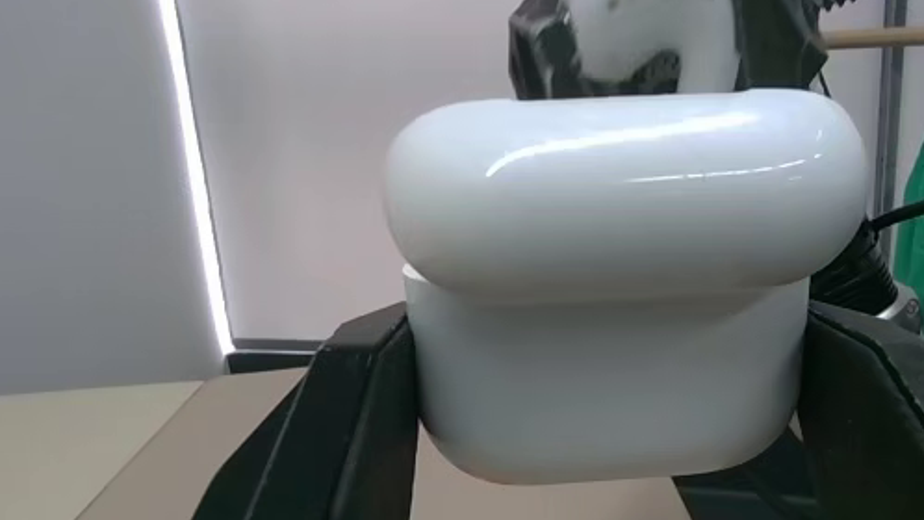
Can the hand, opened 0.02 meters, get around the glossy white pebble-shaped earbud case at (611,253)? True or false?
false

